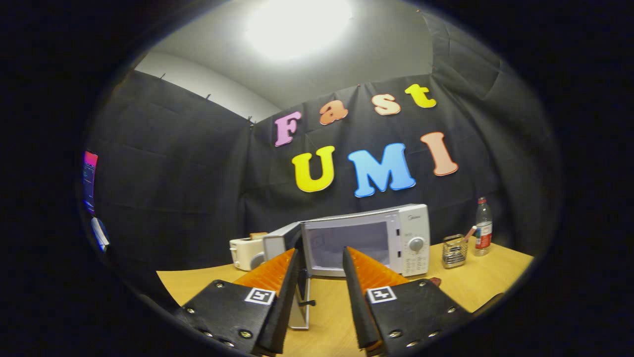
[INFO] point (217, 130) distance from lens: 42.4 inches
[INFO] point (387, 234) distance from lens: 14.6 inches
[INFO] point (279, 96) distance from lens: 89.4 inches
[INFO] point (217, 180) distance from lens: 39.7 inches
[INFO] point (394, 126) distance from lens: 34.4 inches
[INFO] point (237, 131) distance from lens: 50.5 inches
